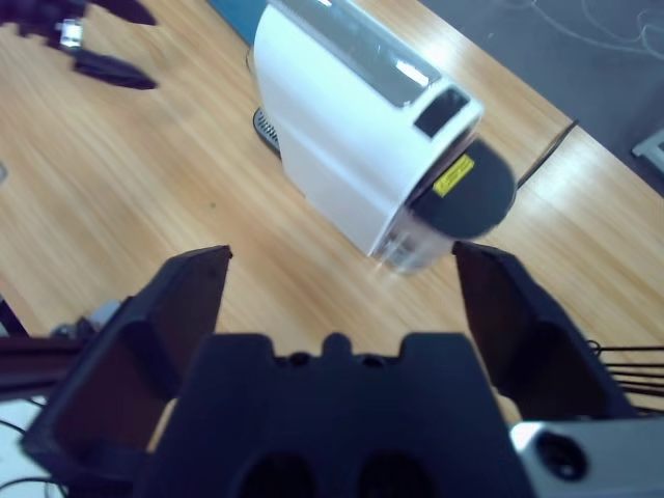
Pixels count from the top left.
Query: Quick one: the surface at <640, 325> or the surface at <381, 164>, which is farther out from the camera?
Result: the surface at <640, 325>
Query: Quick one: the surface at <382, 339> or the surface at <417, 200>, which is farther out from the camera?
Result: the surface at <382, 339>
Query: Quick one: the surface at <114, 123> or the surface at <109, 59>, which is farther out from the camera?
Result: the surface at <114, 123>
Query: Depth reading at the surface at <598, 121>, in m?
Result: 1.437 m
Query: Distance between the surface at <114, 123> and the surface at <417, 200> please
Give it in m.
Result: 0.469 m
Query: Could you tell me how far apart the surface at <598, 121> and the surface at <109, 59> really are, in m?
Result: 1.908 m
